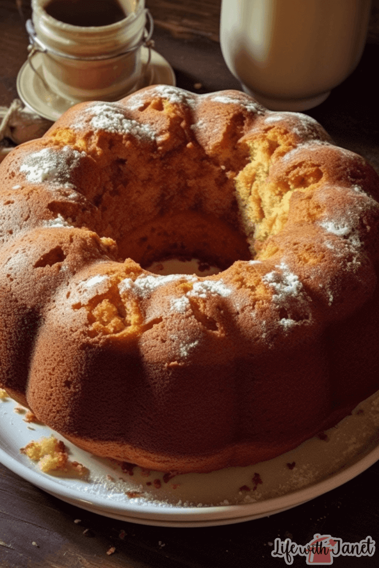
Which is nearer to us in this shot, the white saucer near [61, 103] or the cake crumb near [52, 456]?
The cake crumb.
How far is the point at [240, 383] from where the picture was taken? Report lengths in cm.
60.9 centimeters.
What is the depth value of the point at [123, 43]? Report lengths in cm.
81.6 centimeters.
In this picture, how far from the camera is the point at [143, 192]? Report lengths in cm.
71.7 centimeters.
